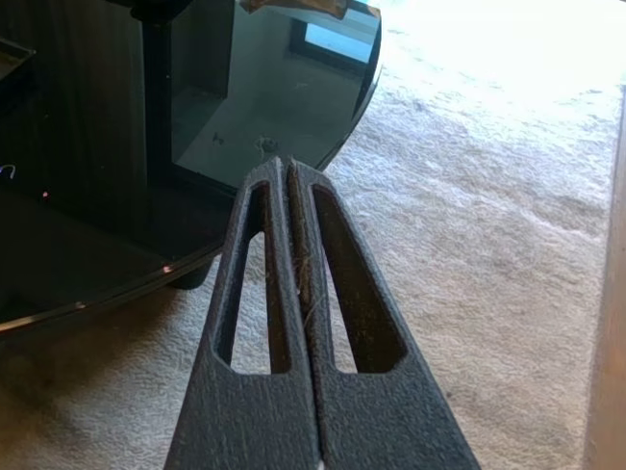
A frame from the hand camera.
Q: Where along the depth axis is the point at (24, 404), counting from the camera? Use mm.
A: Roughly 769 millimetres
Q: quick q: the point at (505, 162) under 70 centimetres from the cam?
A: No
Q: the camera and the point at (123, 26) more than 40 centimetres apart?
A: Yes
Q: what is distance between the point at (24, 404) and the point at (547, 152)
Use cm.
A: Roughly 103 centimetres
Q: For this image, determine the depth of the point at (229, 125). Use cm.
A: Roughly 53 centimetres
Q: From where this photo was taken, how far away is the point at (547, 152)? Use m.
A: Roughly 1.26 metres
